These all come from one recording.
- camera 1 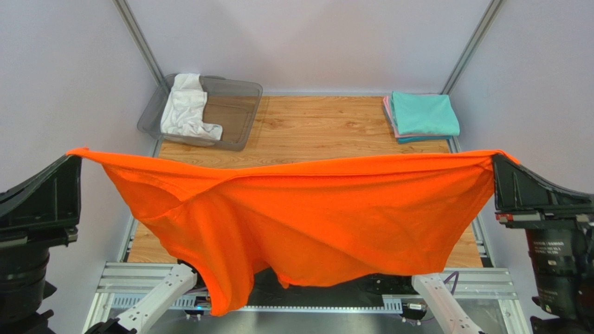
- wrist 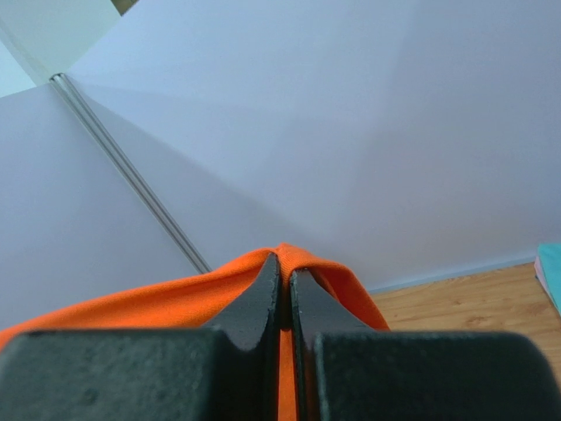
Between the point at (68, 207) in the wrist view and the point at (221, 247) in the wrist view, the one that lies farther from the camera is the point at (221, 247) in the wrist view.
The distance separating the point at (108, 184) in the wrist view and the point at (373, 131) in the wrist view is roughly 750 millimetres.
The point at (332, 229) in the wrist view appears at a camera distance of 1005 millimetres.
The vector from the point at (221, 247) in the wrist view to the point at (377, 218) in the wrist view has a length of 505 millimetres.
